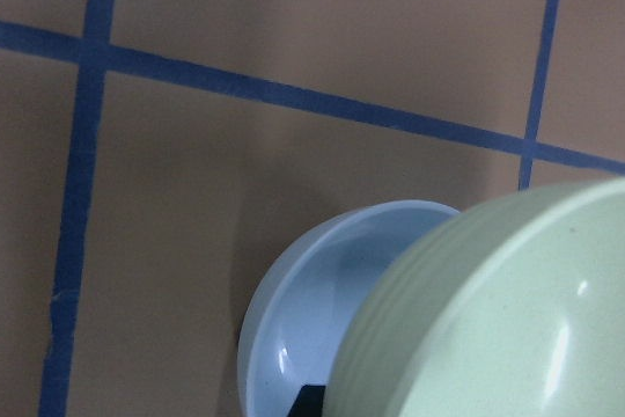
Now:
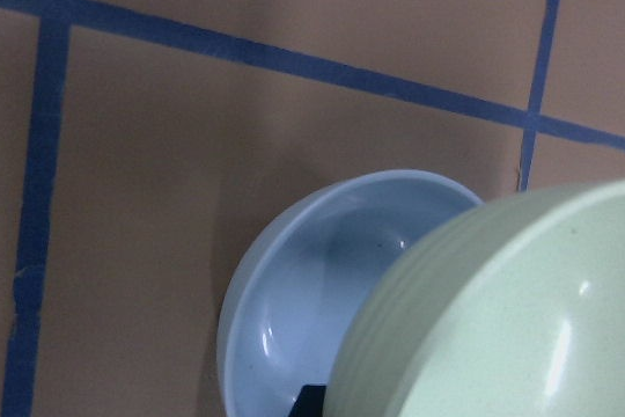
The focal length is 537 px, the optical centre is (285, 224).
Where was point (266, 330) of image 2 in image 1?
[282, 349]
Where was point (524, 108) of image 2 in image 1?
[521, 136]
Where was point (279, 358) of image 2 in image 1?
[293, 375]
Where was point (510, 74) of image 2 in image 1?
[508, 106]
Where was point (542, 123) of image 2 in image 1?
[538, 150]
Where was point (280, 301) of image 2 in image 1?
[294, 321]
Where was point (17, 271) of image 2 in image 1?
[54, 295]
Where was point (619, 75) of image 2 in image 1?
[612, 105]
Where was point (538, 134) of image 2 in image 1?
[535, 161]
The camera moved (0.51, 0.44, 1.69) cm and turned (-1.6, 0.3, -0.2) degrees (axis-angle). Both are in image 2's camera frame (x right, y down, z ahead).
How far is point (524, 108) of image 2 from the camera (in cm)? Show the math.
Match in image 1: (521, 136)
Lens distortion: small
Without the rotation = (521, 136) rotated by (1.6, -0.3, 0.2) degrees = (519, 122)
Parallax in y = 122 − 108 = 14 px
Pixels from centre = 122 − 224 = -102 px
Depth = (focal length × move down − pixels from centre × move ahead) ÷ parallax = (537 × 0.44 − (-102) × 1.69) ÷ 14 = (236.28 − (-172.38)) ÷ 14 = 408.66 ÷ 14 = 29.2 cm
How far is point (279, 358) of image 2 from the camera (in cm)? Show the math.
Match in image 1: (293, 375)
Lens distortion: small
Without the rotation = (293, 375) rotated by (1.6, -0.3, 0.2) degrees = (290, 359)
Parallax in x = 290 − 279 = 11 px
Pixels from centre = 290 − 285 = 5 px
Depth = (focal length × move right − pixels from centre × move ahead) ÷ parallax = (537 × 0.51 − 5 × 1.69) ÷ 11 = (273.87 − 8.45) ÷ 11 = 265.42 ÷ 11 = 24.1 cm
